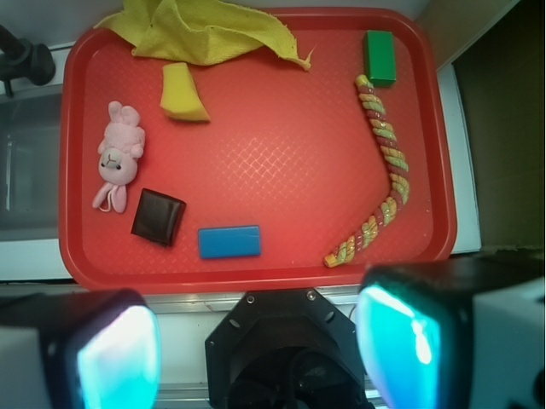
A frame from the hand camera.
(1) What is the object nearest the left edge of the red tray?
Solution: A small pink toy animal
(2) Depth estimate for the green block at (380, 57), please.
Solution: 31 centimetres
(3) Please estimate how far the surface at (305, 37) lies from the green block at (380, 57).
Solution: 9 centimetres
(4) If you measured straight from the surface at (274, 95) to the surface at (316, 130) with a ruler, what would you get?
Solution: 6 centimetres
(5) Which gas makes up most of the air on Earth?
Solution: Nitrogen
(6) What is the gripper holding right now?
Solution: Nothing
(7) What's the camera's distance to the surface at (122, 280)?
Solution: 29 centimetres
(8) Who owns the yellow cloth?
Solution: The photo can't show who owns it.
